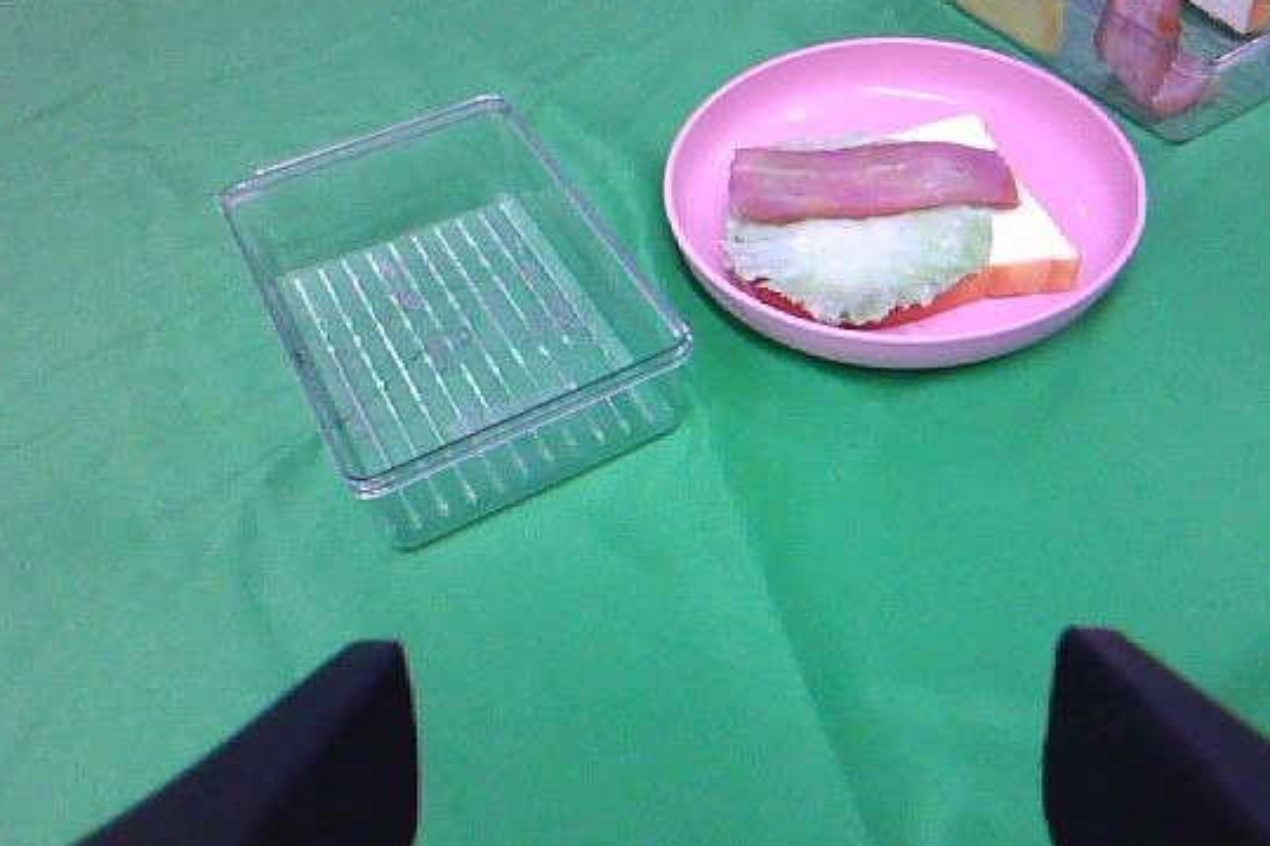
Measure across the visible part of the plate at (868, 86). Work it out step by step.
Real span ≈ 20.6 cm
Opposite edges: (665, 202), (1146, 202)
Apparent span = 1146 - 665 = 481 px
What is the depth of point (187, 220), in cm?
55.9
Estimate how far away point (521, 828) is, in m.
0.36
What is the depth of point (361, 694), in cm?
10.3
